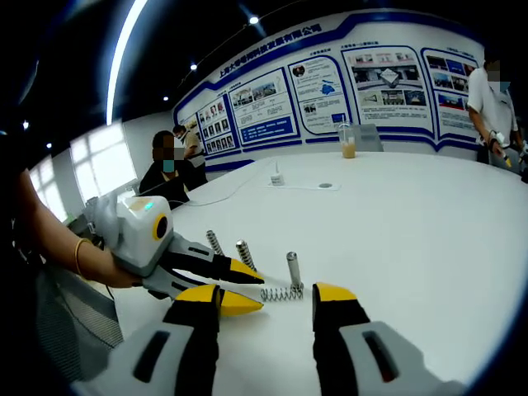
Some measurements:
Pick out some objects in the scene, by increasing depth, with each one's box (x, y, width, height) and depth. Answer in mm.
- metal spring: [260, 284, 44, 18]; 194 mm
- metal spring: [236, 240, 21, 31]; 225 mm
- metal spring: [206, 230, 18, 26]; 272 mm
- small white bottle: [271, 162, 14, 24]; 583 mm
- gray chair: [352, 124, 32, 28]; 1420 mm

